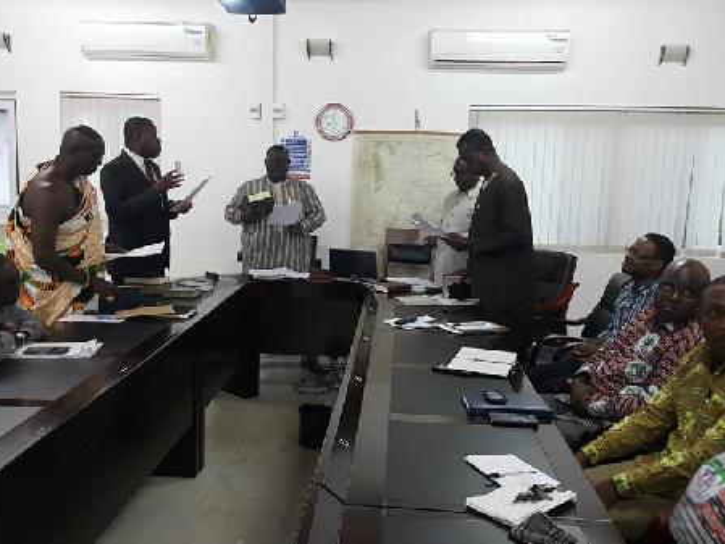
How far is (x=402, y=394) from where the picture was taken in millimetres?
1995

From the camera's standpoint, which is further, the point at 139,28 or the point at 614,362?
the point at 139,28

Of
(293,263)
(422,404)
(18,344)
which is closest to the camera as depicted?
(422,404)

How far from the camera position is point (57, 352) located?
2.20m

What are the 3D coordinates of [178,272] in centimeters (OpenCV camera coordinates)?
(-157, 0, 576)

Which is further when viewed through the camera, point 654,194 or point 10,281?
point 654,194

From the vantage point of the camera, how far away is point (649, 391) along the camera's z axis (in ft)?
7.58

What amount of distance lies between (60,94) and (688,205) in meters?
5.21

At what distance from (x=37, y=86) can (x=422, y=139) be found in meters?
3.20

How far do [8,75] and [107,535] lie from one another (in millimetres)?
4474

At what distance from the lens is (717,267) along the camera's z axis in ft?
17.6

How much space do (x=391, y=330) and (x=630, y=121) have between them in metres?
3.54

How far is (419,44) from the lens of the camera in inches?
213

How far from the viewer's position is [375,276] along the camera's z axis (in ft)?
14.0

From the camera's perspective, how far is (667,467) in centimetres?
170

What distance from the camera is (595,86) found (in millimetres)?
5312

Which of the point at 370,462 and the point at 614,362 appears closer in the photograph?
the point at 370,462

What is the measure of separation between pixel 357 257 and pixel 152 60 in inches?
105

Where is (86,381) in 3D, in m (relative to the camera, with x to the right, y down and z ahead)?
(-0.80, 0.32, 1.96)

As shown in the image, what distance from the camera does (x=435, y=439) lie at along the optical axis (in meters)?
1.65

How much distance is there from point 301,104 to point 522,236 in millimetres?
2870

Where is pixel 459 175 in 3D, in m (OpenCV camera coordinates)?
(0.67, -0.67, 4.61)

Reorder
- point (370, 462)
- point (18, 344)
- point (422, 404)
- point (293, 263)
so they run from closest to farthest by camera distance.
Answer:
point (370, 462), point (422, 404), point (18, 344), point (293, 263)
